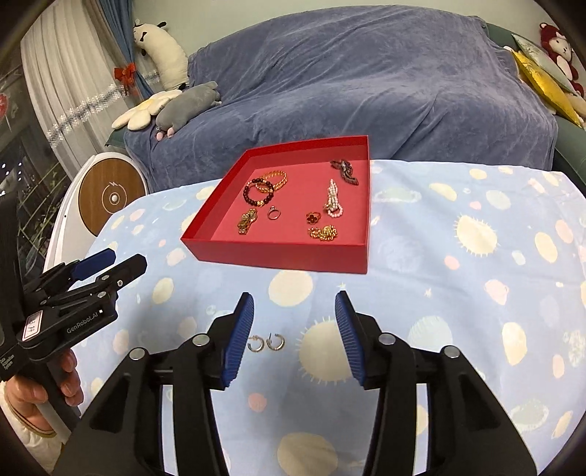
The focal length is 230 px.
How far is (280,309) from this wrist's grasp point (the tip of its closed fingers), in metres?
0.112

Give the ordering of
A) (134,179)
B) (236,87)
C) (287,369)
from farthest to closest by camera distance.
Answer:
(236,87) → (134,179) → (287,369)

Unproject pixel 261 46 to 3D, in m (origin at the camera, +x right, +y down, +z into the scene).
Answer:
(-0.191, -1.163, 0.995)

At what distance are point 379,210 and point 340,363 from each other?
19.8 centimetres

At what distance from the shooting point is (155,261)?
13.57 inches

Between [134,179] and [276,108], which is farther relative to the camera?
[134,179]

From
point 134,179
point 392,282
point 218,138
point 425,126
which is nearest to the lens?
point 392,282

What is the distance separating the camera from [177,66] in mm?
1206

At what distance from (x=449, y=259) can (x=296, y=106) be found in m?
0.775

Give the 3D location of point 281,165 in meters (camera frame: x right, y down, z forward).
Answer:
(-0.022, -0.144, 0.432)

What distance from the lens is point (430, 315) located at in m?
0.181

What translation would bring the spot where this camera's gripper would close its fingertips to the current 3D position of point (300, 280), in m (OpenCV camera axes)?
(0.007, 0.011, 0.123)

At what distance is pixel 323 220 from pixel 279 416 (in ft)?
0.794

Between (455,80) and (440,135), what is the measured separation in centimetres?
39.7

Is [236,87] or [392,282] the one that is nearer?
[392,282]

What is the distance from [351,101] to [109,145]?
57.28 inches

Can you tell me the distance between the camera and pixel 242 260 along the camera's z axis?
278 millimetres

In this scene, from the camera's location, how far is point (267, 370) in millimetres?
189

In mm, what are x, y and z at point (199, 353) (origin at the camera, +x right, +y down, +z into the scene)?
(-32, 40, 66)

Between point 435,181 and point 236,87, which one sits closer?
point 435,181

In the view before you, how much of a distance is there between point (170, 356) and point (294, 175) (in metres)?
0.372

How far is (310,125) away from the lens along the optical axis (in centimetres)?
75.7

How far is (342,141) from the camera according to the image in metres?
0.362

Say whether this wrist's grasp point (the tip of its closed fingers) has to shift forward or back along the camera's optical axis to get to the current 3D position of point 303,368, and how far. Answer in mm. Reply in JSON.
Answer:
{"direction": "forward", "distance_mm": 54}

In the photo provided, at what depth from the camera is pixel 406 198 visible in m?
0.286

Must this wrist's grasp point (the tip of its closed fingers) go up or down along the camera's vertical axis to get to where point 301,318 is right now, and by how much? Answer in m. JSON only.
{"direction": "down", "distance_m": 0.045}

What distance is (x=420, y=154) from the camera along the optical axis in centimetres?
68.1
